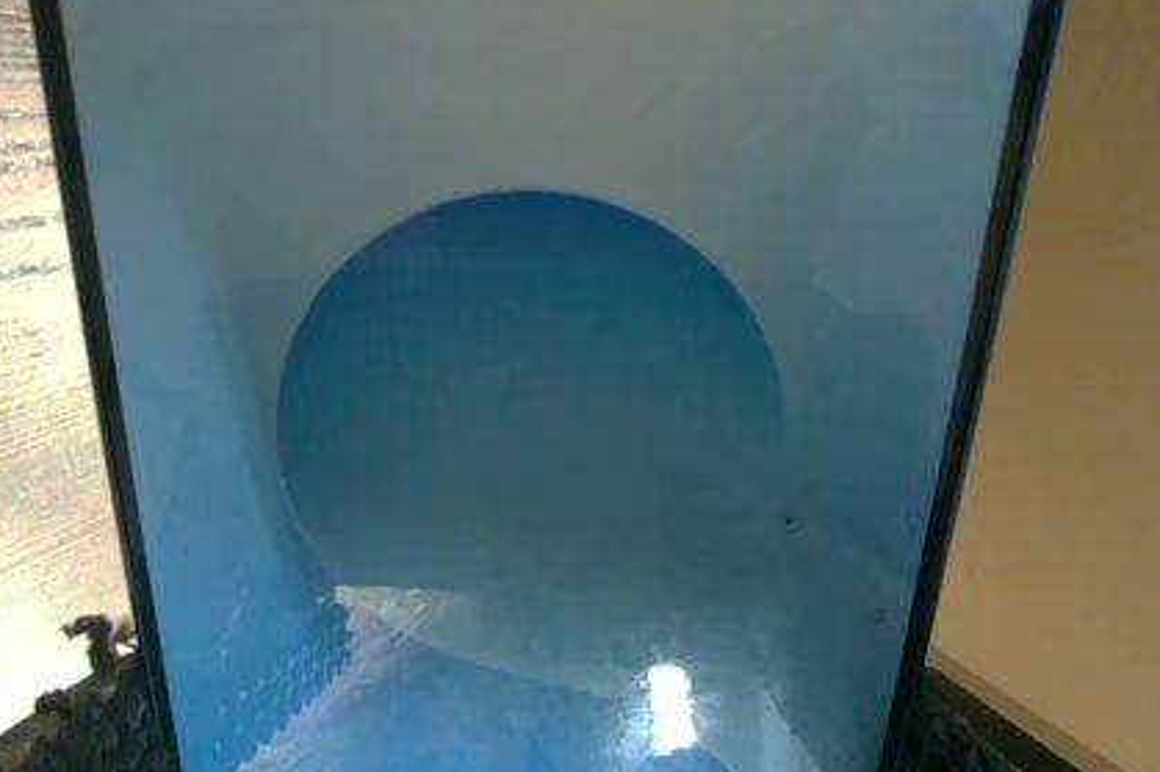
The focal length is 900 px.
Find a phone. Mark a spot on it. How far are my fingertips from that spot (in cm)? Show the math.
Where the fingertips would meet: pixel (537, 715), depth ≈ 9.5 cm
Phone: pixel (538, 170), depth ≈ 7.5 cm
Ahead = object depth − fingertip depth = 7.5 − 9.5 = -2.0 cm
Right of the fingertips ≈ 0.0 cm
Down from the fingertips ≈ -5.3 cm
Distance = √(ahead² + right² + down²) = √((-2.0)² + 0.0² + (-5.3)²) = 5.7 cm
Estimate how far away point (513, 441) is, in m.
0.082
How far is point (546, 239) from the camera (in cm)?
7.6
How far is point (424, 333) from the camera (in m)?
0.079
